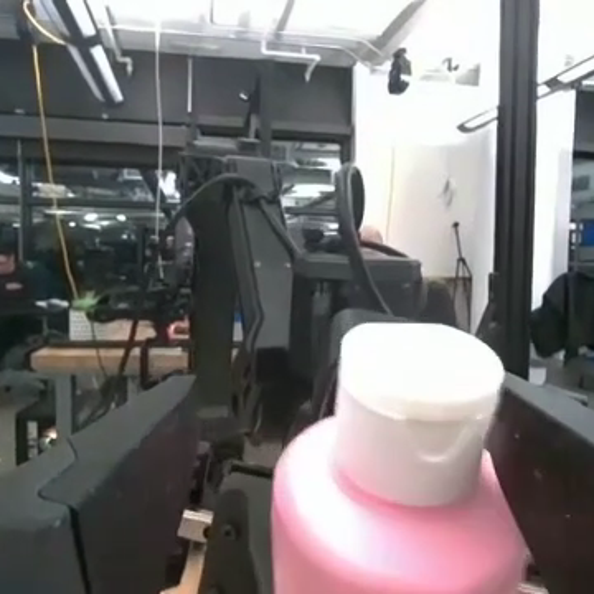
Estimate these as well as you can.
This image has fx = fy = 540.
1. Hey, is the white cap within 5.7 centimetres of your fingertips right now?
Yes.
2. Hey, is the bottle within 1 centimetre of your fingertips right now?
No.
